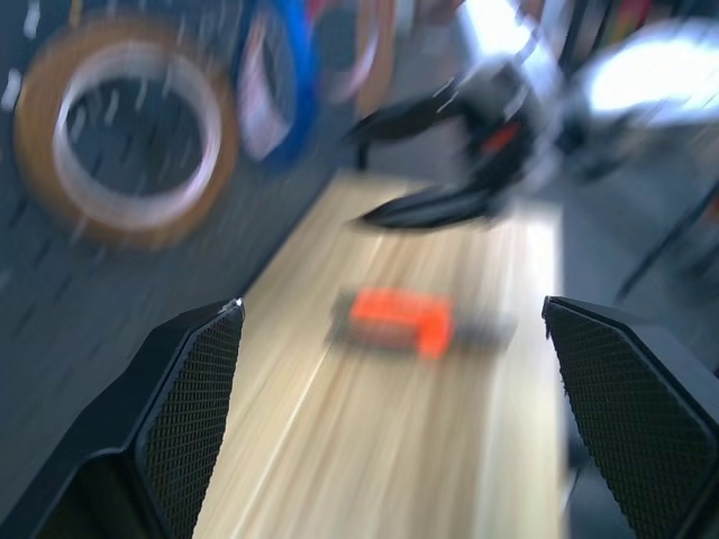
The spot at (506, 170) appears at a camera distance of twenty-five centimetres.
Along the optical axis, the spot at (255, 327) lies beyond the spot at (54, 58) by twenty-one centimetres.
The picture puts the spot at (94, 90) at a depth of twenty-one centimetres.
